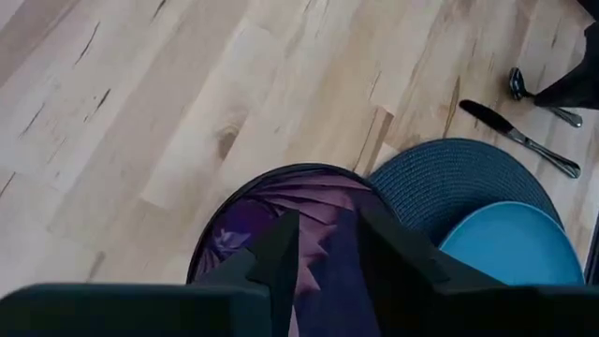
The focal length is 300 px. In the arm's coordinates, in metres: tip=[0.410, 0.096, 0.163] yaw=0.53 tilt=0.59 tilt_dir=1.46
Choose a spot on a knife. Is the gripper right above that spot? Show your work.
Knife: at (485, 115)
Spot straight below the gripper: (245, 213)
Error right in the picture ≈ 0.286 m
Error up in the picture ≈ 0.113 m
Picture right, in the arm's axes = (cos(yaw), sin(yaw)) = (cos(0.53), sin(0.53)) = (0.863, 0.506)
Picture up, in the arm's axes = (-sin(yaw), cos(yaw)) = (-0.506, 0.863)
Move = error right × picture right + error up × picture up = 0.286 × (0.863, 0.506) + 0.113 × (-0.506, 0.863) = (0.190, 0.242) m
New position = tip + move = (0.410, 0.096) + (0.190, 0.242) = (0.600, 0.338) m
Distance to move = √(0.190² + 0.242²) = 0.308 m
Lined up (within 0.02 m)? 0.308 ≥ 0.02, so no
